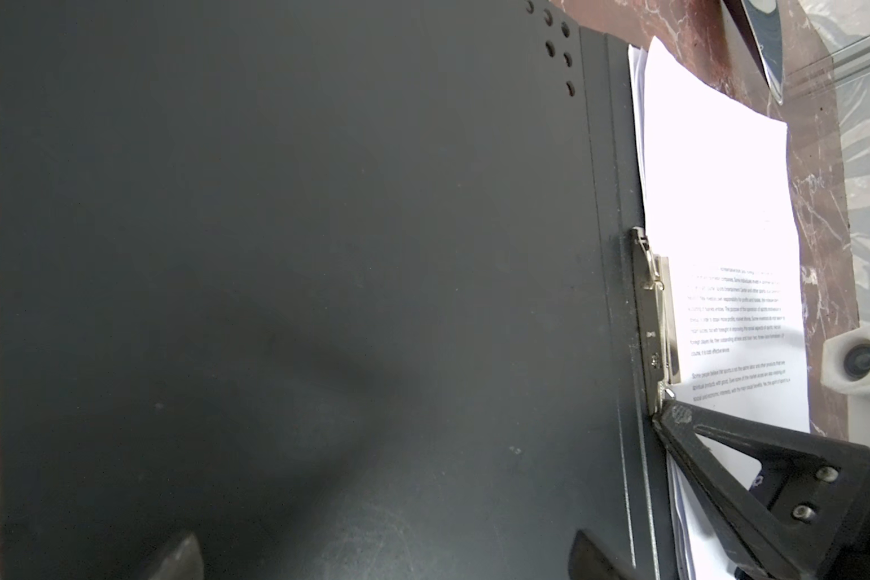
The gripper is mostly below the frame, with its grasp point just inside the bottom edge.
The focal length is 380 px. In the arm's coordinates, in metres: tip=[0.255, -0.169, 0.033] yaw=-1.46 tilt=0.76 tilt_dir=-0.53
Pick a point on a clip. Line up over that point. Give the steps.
Clip: pixel (654, 311)
Spot straight below the gripper: (336, 525)
Gap right in the image ≈ 0.186 m
Gap up in the image ≈ 0.077 m
Image right, in the arm's axes = (cos(yaw), sin(yaw)) = (cos(-1.46), sin(-1.46)) = (0.111, -0.994)
Image up, in the arm's axes = (-sin(yaw), cos(yaw)) = (0.994, 0.111)
Move = gap right × image right + gap up × image up = 0.186 × (0.111, -0.994) + 0.077 × (0.994, 0.111) = (0.097, -0.176) m
Target = tip + move = (0.255, -0.169) + (0.097, -0.176) = (0.352, -0.345) m
Length of the move = √(0.097² + (-0.176)²) = 0.201 m
Lined up already (within 0.02 m)? 0.201 ≥ 0.02, so no
